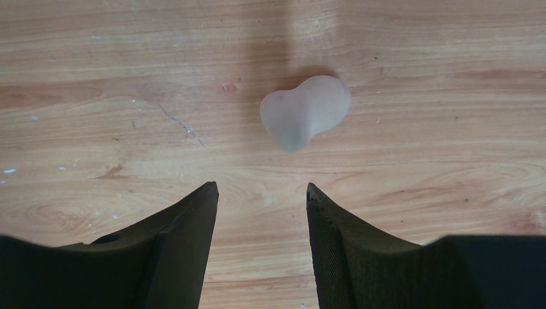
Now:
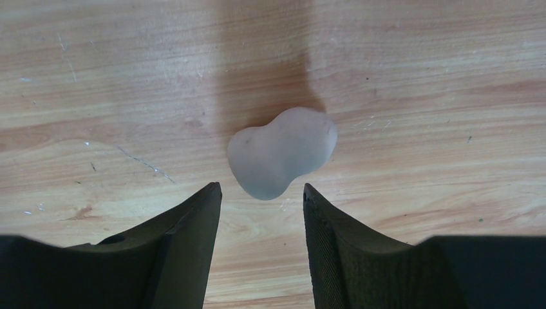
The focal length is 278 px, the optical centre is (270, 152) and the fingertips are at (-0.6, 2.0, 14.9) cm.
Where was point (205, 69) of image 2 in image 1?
[247, 39]
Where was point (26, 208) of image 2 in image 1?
[62, 164]
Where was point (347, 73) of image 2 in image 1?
[360, 52]
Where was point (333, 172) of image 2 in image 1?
[342, 143]
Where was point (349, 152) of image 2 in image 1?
[357, 124]
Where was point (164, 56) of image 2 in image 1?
[215, 26]
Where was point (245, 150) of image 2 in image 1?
[278, 102]
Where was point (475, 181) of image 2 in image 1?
[461, 160]
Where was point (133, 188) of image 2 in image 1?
[165, 149]
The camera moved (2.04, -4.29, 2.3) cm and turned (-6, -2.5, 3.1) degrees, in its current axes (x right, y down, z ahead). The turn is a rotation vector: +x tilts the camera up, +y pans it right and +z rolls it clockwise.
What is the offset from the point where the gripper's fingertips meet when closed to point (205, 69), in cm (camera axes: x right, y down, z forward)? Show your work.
Match in image 1: (247, 39)
Lens distortion: small
Corrected for the turn = (247, 39) rotated by (6, 2.5, -3.1) degrees = (251, 5)
Disparity in y = 5 − 69 = -64 px
Pixels from centre = 5 − 152 = -147 px
Depth = (focal length × move down − pixels from centre × move ahead) / disparity = (278 × (-4.29) − (-147) × 2.3) / (-64) = (-1192.62 − (-338.1)) / (-64) = -854.52 / (-64) = 13.4 cm
Right of the camera = (x − centre x) × depth / focal length = (205 − 270) × 13.4 / 278 = -3.1 cm
Down from the camera = (y − centre y) × depth / focal length = (69 − 152) × 13.4 / 278 = -4.0 cm
From the fingertips = (right, down, depth) − fingertips = (-3.1, -4.0, 13.4) − (-0.6, 2.0, 14.9) = (-2.5, -6.0, -1.5) cm
Would closing now pinch that exact spot? no
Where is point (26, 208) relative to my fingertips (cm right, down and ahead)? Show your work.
Match in image 1: (62, 164)
Lens distortion: small
Corrected for the turn = (62, 164) rotated by (6, 2.5, -3.1) degrees = (81, 146)
Disparity in y = 146 − 208 = -62 px
Pixels from centre = 146 − 152 = -6 px
Depth = (focal length × move down − pixels from centre × move ahead) / disparity = (278 × (-4.29) − (-6) × 2.3) / (-62) = (-1192.62 − (-13.8)) / (-62) = -1178.82 / (-62) = 19.0 cm
Right of the camera ≈ -16.9 cm
Down from the camera ≈ 3.9 cm
From the fingertips = (right, down, depth) − fingertips = (-16.9, 3.9, 19.0) − (-0.6, 2.0, 14.9) = (-16.3, 1.9, 4.1) cm
Would closing now pinch that exact spot? no
